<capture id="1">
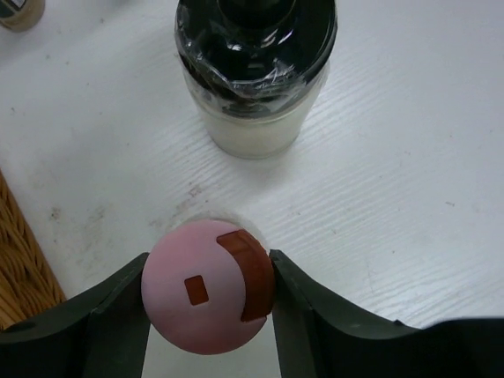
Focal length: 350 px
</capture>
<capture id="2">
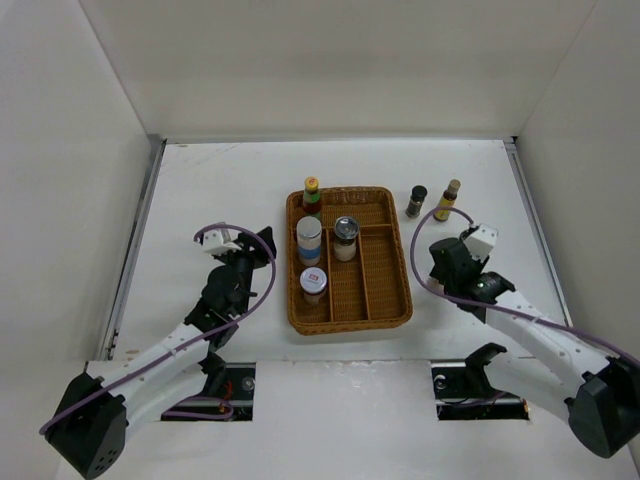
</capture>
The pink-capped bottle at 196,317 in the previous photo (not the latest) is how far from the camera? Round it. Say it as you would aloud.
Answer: Eleven centimetres.
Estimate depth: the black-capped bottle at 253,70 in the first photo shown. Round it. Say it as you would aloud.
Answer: Twelve centimetres.
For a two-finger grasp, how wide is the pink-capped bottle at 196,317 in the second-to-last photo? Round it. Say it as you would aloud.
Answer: Four centimetres.
